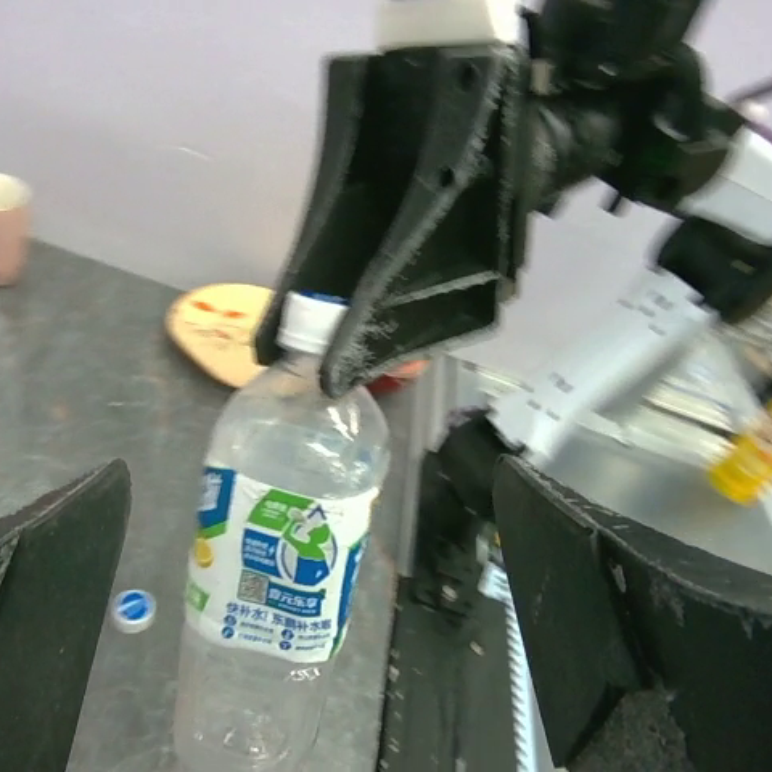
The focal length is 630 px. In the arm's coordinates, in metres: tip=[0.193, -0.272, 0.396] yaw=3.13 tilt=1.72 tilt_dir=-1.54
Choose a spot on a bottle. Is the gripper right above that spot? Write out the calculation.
Bottle: pixel (298, 459)
Spot straight below the gripper: (219, 710)
Offset right in the image ~ 0.008 m
Offset up in the image ~ 0.048 m
Image right, in the arm's axes = (cos(yaw), sin(yaw)) = (cos(3.13), sin(3.13)) = (-1.000, 0.012)
Image up, in the arm's axes = (-sin(yaw), cos(yaw)) = (-0.012, -1.000)
Move = offset right * image right + offset up * image up = 0.008 * (-1.000, 0.012) + 0.048 * (-0.012, -1.000) = (-0.009, -0.048) m
Goal = tip + move = (0.193, -0.272) + (-0.009, -0.048) = (0.184, -0.320) m
Length of the move = sqrt((-0.009)**2 + (-0.048)**2) = 0.049 m
Lined up (within 0.02 m)? 0.049 >= 0.02, so no
